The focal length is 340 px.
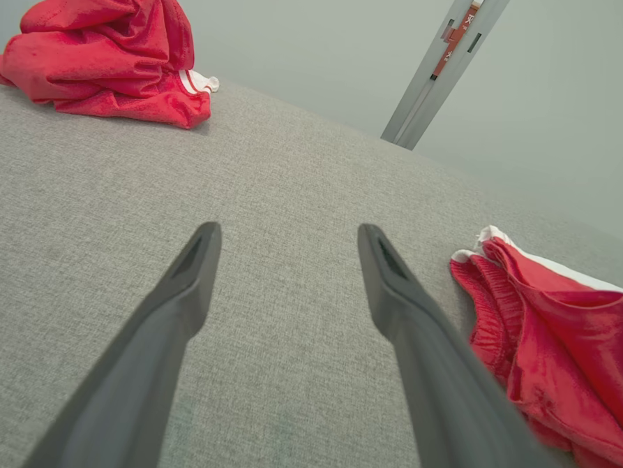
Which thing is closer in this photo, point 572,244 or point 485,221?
point 485,221

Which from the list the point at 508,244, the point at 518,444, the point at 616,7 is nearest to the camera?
the point at 518,444

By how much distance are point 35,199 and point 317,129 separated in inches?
11.36

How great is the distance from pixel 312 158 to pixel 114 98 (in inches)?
7.35

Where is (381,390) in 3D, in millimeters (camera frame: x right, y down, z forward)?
(38, 87, 198)

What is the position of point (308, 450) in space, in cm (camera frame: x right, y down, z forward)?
(-0.2, 10.4, 16.7)

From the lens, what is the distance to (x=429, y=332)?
0.071 metres

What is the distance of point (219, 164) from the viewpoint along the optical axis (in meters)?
0.278

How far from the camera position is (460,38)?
64.2 centimetres

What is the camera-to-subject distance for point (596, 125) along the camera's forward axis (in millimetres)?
714

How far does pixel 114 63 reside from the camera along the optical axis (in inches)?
10.03

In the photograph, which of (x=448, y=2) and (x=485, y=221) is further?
(x=448, y=2)

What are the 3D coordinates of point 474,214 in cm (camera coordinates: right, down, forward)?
(17.1, -2.2, 37.4)

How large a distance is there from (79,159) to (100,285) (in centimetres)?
11.3

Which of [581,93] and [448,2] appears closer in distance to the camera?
[448,2]

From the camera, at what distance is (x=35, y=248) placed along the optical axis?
0.177m

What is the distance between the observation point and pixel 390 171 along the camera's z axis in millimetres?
377

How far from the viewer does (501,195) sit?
444 mm

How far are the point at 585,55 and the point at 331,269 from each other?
2.359 ft

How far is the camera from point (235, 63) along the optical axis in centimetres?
70.5

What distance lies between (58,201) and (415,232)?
27.3 cm

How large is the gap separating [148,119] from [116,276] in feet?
0.534

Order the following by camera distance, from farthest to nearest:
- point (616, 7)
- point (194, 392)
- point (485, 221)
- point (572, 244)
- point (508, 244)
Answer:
point (616, 7), point (572, 244), point (485, 221), point (508, 244), point (194, 392)
